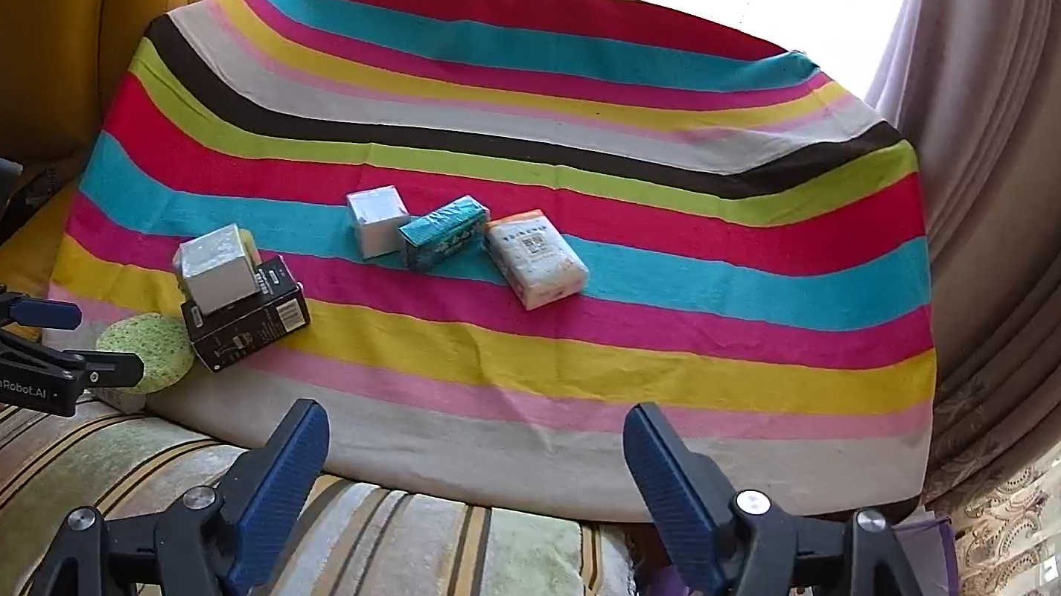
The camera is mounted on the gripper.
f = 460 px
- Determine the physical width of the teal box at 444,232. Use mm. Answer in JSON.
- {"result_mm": 36}
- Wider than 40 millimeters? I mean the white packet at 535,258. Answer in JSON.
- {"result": true}
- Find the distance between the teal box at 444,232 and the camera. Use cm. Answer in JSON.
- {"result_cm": 34.1}
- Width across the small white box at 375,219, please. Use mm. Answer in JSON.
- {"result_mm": 43}
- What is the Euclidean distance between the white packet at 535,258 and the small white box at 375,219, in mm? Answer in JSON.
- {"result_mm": 122}
